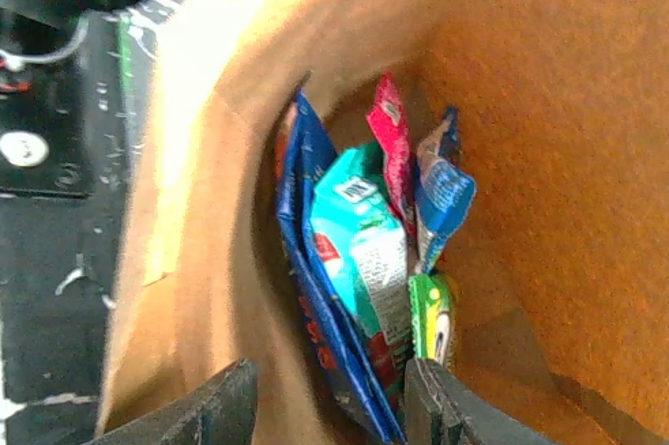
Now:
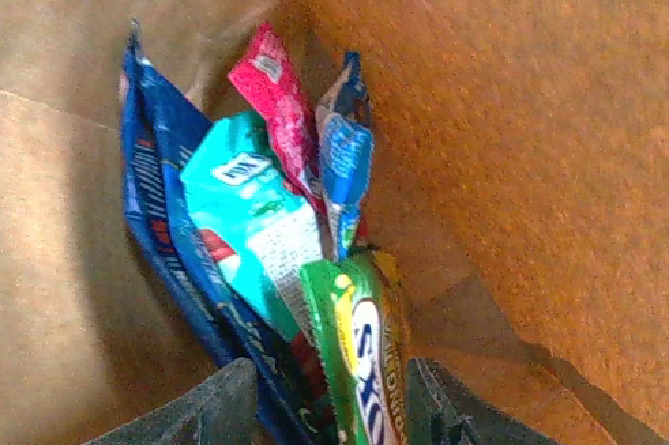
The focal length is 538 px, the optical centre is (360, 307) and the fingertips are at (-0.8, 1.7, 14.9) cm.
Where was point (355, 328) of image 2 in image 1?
[435, 333]
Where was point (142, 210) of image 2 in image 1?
[288, 211]
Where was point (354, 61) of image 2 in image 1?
[454, 115]
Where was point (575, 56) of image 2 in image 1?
out of view
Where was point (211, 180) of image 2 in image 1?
[334, 195]
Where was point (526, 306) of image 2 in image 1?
[564, 342]
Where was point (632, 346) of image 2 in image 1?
[664, 375]
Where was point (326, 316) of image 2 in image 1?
[422, 318]
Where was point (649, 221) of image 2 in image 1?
out of view
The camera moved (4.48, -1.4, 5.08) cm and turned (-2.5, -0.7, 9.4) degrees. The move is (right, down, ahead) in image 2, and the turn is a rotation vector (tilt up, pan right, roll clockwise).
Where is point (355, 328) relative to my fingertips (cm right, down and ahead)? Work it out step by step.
In image 1: (435, 333)
Lens distortion: small
Corrected for the turn = (435, 333) rotated by (2.5, 0.7, -9.4) degrees = (443, 296)
Disparity in x = 443 − 355 = 88 px
Pixels from centre = 443 − 360 = 83 px
Depth = (focal length × move right − pixels from centre × move ahead) ÷ disparity = (538 × 4.48 − 83 × 5.08) ÷ 88 = (2410.24 − 421.64) ÷ 88 = 1988.6 ÷ 88 = 22.6 cm
Right of the camera = (x − centre x) × depth ÷ focal length = (355 − 360) × 22.6 ÷ 538 = -0.2 cm
Down from the camera = (y − centre y) × depth ÷ focal length = (328 − 307) × 22.6 ÷ 538 = 0.9 cm
From the fingertips = (right, down, depth) − fingertips = (-0.2, 0.9, 22.6) − (-0.8, 1.7, 14.9) = (0.6, -0.8, 7.7) cm
If I closed now, would that point be between the fingertips? no
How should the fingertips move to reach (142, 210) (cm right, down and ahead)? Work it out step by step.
In image 1: (288, 211)
Lens distortion: small
Corrected for the turn = (288, 211) rotated by (2.5, 0.7, -9.4) degrees = (277, 200)
Disparity in x = 277 − 142 = 135 px
Pixels from centre = 277 − 360 = -83 px
Depth = (focal length × move right − pixels from centre × move ahead) ÷ disparity = (538 × 4.48 − (-83) × 5.08) ÷ 135 = (2410.24 − (-421.64)) ÷ 135 = 2831.88 ÷ 135 = 21.0 cm
Right of the camera = (x − centre x) × depth ÷ focal length = (142 − 360) × 21.0 ÷ 538 = -8.5 cm
Down from the camera = (y − centre y) × depth ÷ focal length = (210 − 307) × 21.0 ÷ 538 = -3.8 cm
From the fingertips = (right, down, depth) − fingertips = (-8.5, -3.8, 21.0) − (-0.8, 1.7, 14.9) = (-7.7, -5.5, 6.1) cm
If I closed now, would that point be between the fingertips? no
